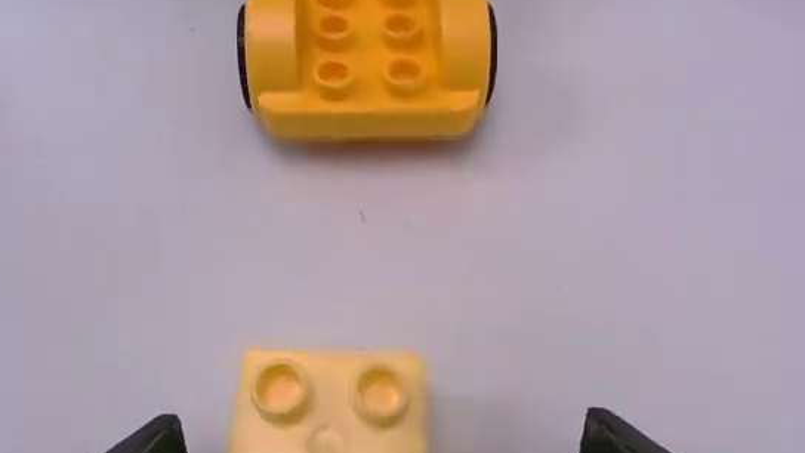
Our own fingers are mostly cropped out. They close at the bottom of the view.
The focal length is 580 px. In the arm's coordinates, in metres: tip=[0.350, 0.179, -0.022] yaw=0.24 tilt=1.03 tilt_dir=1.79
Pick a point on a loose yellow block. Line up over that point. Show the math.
Loose yellow block: pixel (327, 446)
Where the gripper would land: (384, 446)
Error right in the image ≈ -0.008 m
Error up in the image ≈ -0.001 m
Image right, in the arm's axes = (cos(yaw), sin(yaw)) = (cos(0.24), sin(0.24)) = (0.971, 0.238)
Image up, in the arm's axes = (-sin(yaw), cos(yaw)) = (-0.238, 0.971)
Move = error right × image right + error up × image up = -0.008 × (0.971, 0.238) + (-0.001) × (-0.238, 0.971) = (-0.008, -0.003) m
New position = tip + move = (0.350, 0.179) + (-0.008, -0.003) = (0.342, 0.176) m
Length of the move = √((-0.008)² + (-0.003)²) = 0.009 m
Lined up before moving (within 0.02 m)? 0.009 < 0.02, so yes
